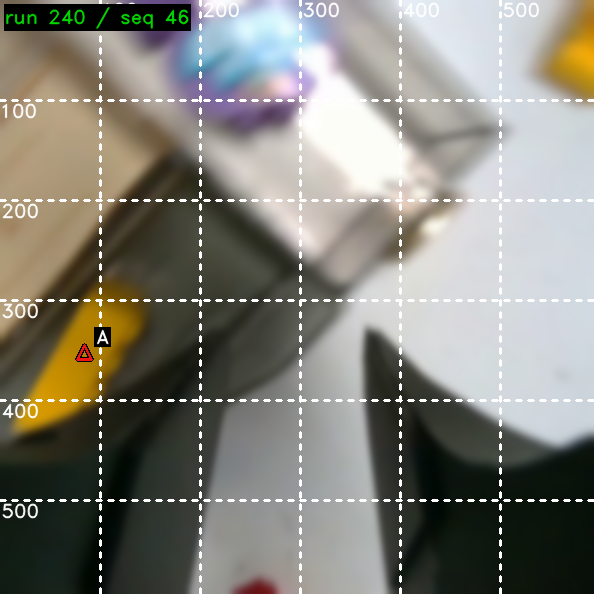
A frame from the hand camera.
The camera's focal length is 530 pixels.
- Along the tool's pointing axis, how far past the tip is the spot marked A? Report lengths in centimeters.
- 2.5 centimeters
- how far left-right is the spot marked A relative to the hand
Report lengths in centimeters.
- Left: 8.3 centimeters
